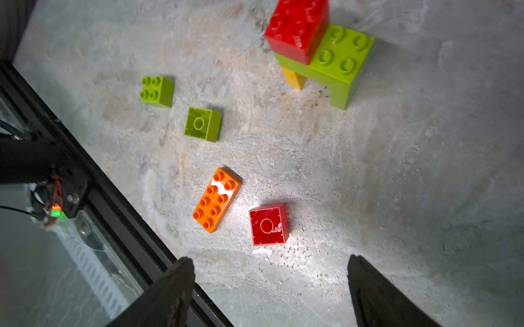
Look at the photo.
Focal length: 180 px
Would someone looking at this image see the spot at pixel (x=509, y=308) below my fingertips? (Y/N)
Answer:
Y
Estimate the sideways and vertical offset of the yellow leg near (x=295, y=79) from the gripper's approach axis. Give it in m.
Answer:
Right 0.025 m / up 0.075 m
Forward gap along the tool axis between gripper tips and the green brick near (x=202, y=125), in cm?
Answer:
About 13.4 cm
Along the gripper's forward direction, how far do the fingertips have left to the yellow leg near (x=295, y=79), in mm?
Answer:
About 121 mm
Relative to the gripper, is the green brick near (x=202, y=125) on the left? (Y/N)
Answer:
Y
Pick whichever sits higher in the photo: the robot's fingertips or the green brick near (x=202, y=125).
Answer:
The green brick near (x=202, y=125)
